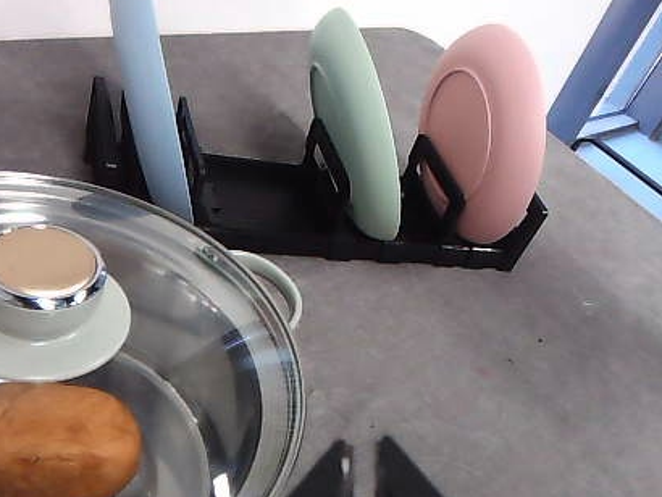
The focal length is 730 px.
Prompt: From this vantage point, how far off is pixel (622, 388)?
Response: about 657 millimetres

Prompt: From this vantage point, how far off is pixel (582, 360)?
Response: about 671 millimetres

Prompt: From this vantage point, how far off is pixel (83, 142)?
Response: about 675 millimetres

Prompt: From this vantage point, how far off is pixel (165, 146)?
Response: about 502 millimetres

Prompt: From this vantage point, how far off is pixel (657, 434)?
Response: about 623 millimetres

